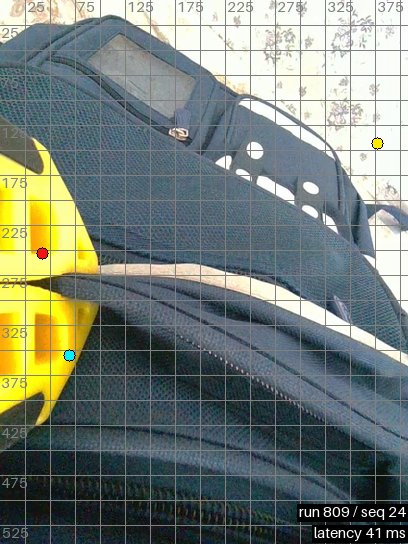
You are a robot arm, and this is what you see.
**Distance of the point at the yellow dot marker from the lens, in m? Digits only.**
0.413

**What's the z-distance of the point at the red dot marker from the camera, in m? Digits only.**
0.064

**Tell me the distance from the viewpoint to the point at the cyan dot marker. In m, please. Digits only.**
0.071

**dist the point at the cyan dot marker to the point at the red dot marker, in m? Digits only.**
0.023

